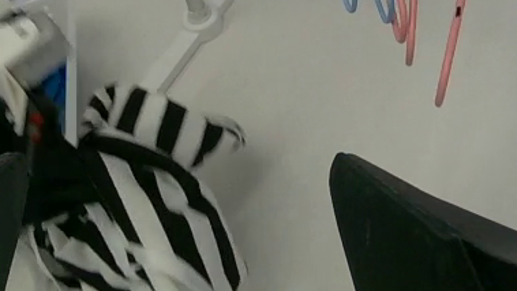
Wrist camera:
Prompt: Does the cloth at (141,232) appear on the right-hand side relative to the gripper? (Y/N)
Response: N

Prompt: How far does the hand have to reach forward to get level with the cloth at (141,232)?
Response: 97 mm

